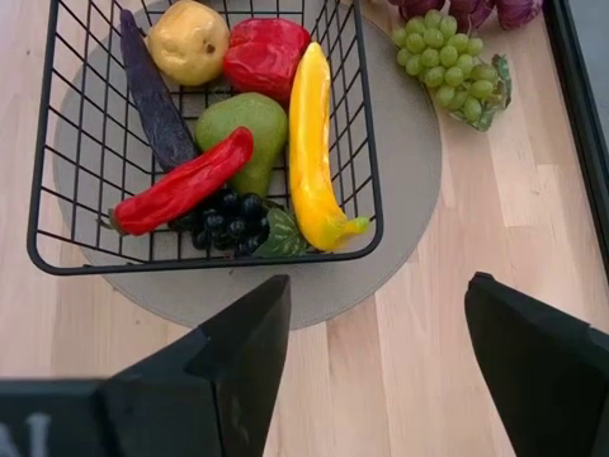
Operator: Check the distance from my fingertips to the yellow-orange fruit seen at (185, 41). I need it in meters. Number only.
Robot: 0.341
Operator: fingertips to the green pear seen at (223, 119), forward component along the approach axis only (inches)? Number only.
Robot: 10.0
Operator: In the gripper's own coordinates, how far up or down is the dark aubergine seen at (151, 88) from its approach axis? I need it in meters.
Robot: up 0.045
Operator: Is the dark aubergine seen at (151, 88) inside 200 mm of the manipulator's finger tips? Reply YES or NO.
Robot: NO.
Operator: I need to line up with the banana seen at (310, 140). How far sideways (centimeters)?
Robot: left 3.1
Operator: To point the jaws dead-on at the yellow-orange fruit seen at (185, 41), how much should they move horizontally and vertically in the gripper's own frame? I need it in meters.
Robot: left 0.142, up 0.083
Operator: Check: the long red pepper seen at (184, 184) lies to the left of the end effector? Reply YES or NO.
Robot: YES.
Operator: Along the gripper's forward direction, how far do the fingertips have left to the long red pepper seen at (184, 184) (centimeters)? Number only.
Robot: 21.3
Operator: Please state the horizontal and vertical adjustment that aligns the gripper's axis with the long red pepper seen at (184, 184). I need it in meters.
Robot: left 0.127, down 0.025
